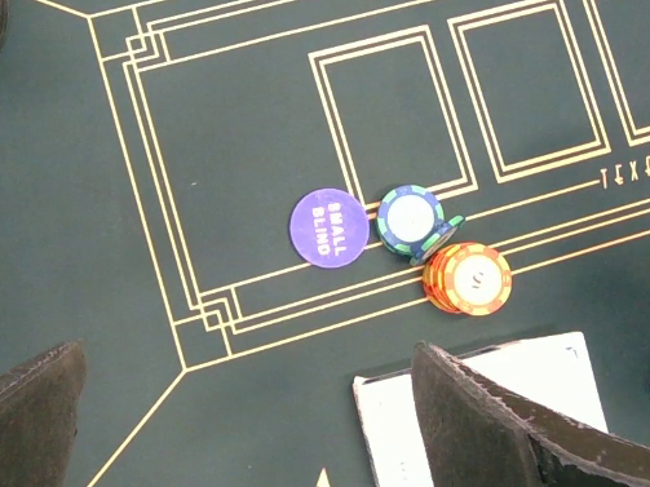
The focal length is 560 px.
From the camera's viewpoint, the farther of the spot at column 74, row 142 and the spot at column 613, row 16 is the spot at column 613, row 16.
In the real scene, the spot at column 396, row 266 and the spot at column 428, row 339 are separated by 5 cm, point to point.
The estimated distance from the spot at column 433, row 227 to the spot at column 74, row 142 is 22 cm.
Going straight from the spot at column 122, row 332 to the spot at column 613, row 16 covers 37 cm.
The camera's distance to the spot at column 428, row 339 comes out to 34 cm.
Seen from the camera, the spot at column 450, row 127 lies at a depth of 35 cm.
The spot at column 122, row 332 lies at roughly 31 cm from the camera.
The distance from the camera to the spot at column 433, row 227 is 33 cm.
